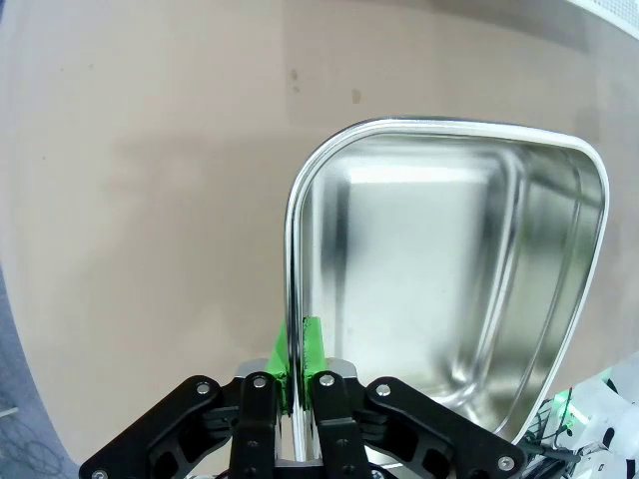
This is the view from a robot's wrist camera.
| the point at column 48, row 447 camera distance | 1.28 metres. |
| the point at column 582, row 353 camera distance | 0.43 metres. |
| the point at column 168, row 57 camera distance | 0.27 metres. |
